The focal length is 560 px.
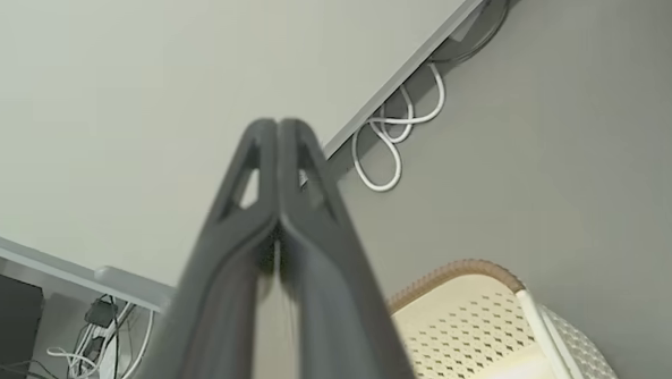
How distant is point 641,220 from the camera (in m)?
0.552

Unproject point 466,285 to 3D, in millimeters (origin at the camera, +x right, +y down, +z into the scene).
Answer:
(109, 80, 503)

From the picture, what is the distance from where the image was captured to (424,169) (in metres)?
0.801

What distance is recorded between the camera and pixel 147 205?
874 mm

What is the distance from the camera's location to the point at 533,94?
2.298ft

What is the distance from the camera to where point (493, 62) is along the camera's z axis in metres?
0.771

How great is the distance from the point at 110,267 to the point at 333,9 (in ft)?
1.946

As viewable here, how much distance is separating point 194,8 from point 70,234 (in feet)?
1.488

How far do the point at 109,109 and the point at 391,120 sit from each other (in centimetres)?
42.4

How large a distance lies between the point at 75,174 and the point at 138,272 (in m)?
0.247

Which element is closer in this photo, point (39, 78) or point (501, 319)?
point (501, 319)

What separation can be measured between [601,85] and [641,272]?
0.213 m

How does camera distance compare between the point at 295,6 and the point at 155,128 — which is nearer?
the point at 295,6

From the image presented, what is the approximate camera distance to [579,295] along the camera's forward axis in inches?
22.55

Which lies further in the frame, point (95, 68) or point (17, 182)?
point (17, 182)

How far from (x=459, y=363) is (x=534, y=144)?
265 mm

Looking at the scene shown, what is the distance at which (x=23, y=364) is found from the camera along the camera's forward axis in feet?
6.176

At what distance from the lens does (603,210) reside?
23.00 inches

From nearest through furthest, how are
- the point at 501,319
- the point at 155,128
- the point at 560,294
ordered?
the point at 501,319 → the point at 560,294 → the point at 155,128

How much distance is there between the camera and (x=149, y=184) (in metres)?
0.844

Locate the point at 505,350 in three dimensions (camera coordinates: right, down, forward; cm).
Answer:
(15.9, 15.0, 56.8)

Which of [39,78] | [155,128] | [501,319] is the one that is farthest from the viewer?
[155,128]

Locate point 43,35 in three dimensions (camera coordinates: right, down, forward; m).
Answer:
(-0.367, -0.189, 0.642)
